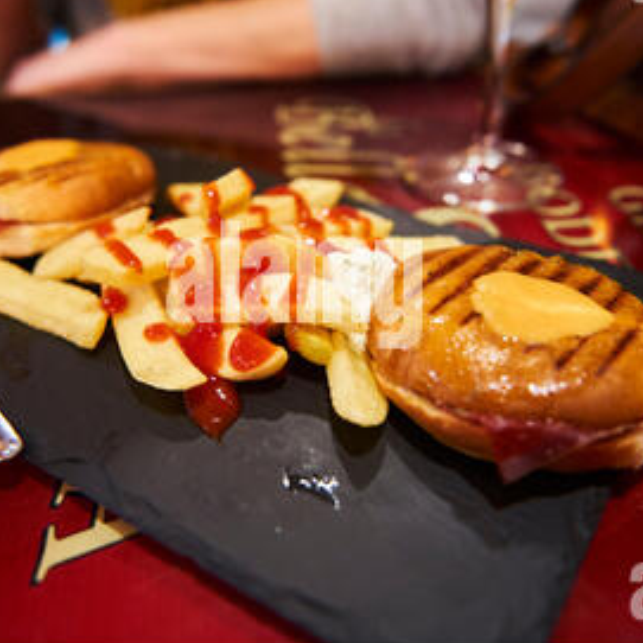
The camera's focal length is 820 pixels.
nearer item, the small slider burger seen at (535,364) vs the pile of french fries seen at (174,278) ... small slider burger
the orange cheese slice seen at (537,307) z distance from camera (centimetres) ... 22.9
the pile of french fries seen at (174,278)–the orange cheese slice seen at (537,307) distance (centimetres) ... 10.7
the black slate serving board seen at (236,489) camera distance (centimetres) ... 21.3
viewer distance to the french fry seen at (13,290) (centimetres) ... 26.7
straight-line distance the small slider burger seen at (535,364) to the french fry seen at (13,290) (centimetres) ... 16.5
